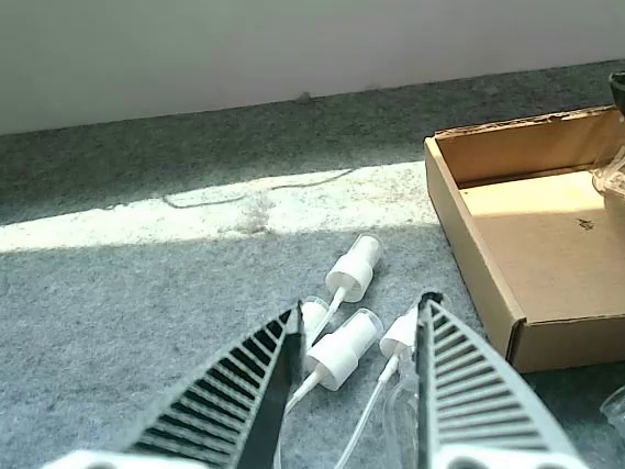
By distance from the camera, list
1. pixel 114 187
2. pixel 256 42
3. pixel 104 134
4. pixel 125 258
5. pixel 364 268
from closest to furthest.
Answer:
pixel 364 268 < pixel 125 258 < pixel 114 187 < pixel 256 42 < pixel 104 134

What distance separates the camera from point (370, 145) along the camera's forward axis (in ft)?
1.288

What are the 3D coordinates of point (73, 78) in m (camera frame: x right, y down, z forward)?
(-0.218, -0.142, 0.457)

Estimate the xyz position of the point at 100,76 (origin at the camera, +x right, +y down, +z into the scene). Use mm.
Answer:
(-192, -143, 455)

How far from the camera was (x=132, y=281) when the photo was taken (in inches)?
12.54

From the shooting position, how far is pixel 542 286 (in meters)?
0.268

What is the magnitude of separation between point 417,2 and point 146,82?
24.7 centimetres

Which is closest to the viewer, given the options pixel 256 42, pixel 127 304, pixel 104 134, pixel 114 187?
pixel 127 304

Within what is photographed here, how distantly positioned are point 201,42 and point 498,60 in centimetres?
25.9

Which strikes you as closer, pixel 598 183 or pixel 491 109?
pixel 598 183

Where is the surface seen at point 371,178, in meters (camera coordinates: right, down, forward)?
(0.043, -0.041, 0.361)

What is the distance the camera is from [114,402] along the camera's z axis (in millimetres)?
255

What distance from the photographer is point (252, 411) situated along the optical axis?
95 mm

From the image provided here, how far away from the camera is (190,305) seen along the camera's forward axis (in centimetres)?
29.6

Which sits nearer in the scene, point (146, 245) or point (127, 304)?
point (127, 304)

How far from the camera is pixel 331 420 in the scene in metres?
0.231

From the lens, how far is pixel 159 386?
258 mm

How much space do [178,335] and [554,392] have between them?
0.195 meters

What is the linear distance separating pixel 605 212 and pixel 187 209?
0.910 feet

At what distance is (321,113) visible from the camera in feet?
1.439

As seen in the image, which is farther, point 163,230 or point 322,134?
point 322,134

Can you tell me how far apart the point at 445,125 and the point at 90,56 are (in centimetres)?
31.3

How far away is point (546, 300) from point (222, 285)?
0.603 feet
